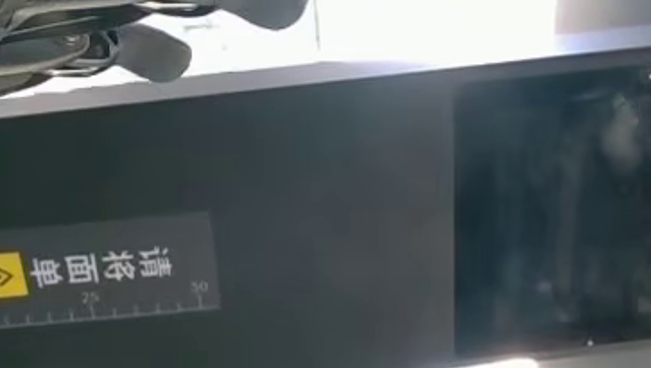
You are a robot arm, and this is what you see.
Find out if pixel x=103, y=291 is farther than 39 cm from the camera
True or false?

false

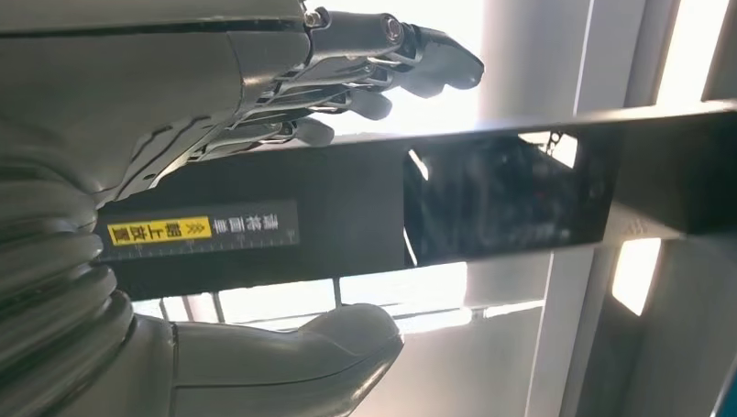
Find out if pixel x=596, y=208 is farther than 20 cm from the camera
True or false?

true

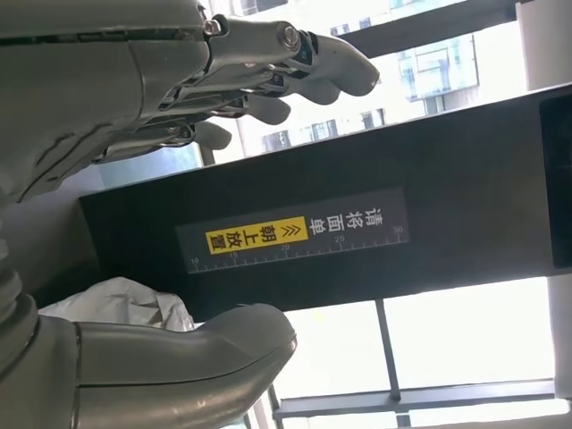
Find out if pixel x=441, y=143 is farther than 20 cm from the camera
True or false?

true

